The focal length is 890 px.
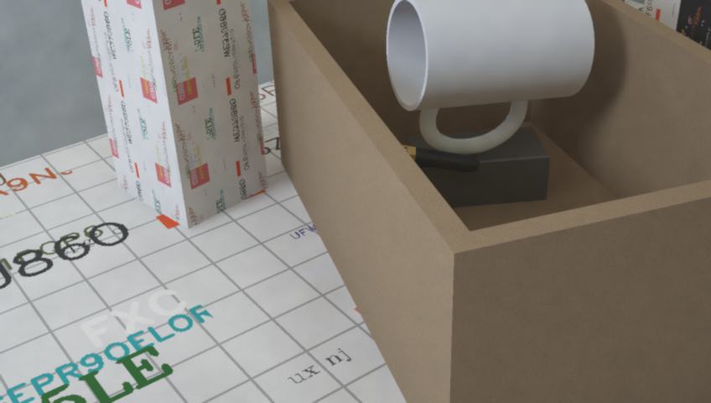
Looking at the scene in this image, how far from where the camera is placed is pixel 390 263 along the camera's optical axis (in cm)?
40.6

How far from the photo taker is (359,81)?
60.3 centimetres

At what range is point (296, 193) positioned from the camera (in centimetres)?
59.3

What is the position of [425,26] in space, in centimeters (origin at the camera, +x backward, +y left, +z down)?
(-47.7, -3.8, -9.4)

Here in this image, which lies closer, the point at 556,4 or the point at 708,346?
the point at 708,346

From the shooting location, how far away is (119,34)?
1.707 feet

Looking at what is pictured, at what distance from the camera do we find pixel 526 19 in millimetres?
494

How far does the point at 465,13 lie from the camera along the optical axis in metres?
0.486

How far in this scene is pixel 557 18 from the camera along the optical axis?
500mm

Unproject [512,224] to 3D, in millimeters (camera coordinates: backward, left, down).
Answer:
(-336, -59, 9)

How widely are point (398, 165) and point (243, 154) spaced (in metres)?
0.215

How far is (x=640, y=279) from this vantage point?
359mm

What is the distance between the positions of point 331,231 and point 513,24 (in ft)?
0.507

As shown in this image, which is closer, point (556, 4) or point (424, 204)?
point (424, 204)

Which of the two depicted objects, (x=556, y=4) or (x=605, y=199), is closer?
(x=556, y=4)

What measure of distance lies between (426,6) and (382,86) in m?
0.132

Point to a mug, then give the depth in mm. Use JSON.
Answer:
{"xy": [485, 59], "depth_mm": 487}

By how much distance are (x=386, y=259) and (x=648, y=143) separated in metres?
0.203
